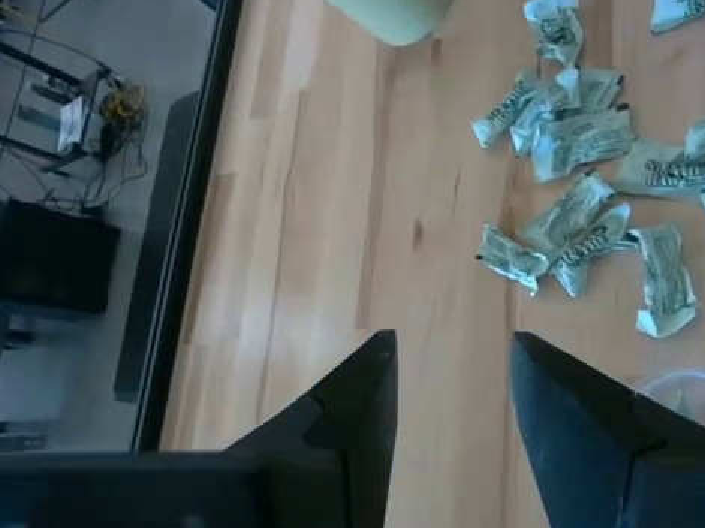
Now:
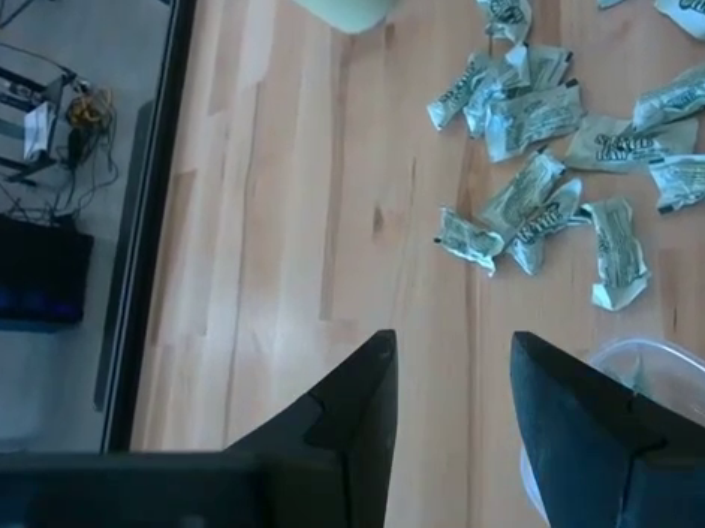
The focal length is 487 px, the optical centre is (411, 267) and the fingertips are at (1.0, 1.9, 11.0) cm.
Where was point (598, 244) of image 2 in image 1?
[645, 270]
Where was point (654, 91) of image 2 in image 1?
out of view
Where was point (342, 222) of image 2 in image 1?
[381, 232]
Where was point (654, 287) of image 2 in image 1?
[703, 317]
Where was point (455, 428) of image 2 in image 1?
[490, 444]
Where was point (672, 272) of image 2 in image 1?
out of view
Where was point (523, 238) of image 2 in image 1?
[567, 260]
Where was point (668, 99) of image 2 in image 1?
out of view
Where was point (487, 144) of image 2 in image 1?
[533, 164]
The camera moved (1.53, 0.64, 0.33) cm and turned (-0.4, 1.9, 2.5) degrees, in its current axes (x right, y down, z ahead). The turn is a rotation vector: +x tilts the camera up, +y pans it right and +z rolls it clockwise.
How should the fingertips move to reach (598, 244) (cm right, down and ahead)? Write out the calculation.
Match in image 1: (645, 270)
Lens distortion: small
Corrected for the turn = (645, 270) rotated by (0.4, -1.9, -2.5) degrees = (625, 257)
Disparity in x = 625 - 598 = 27 px
Pixels from centre = 625 - 411 = 214 px
Depth = (focal length * move right - pixels from centre * move ahead) / disparity = (487 * 1.53 - 214 * 0.33) / 27 = (745.11 - 70.62) / 27 = 674.49 / 27 = 25.0 cm
Right of the camera = (x - centre x) * depth / focal length = (598 - 411) * 25.0 / 487 = 9.6 cm
Down from the camera = (y - centre y) * depth / focal length = (244 - 267) * 25.0 / 487 = -1.2 cm
From the fingertips = (right, down, depth) - fingertips = (9.6, -1.2, 25.0) - (1.0, 1.9, 11.0) = (8.6, -3.1, 14.0) cm
Would the fingertips close on that exact spot? no
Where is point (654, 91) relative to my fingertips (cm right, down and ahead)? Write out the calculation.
Match in image 1: out of view, so can't triangulate
Estimated depth: about 23.3 cm
Right of the camera: about 11.8 cm
Down from the camera: about -8.5 cm
From the fingertips = (right, down, depth) - fingertips = (11.8, -8.5, 23.3) - (1.0, 1.9, 11.0) = (10.8, -10.4, 12.3) cm
Would the fingertips close on that exact spot? no
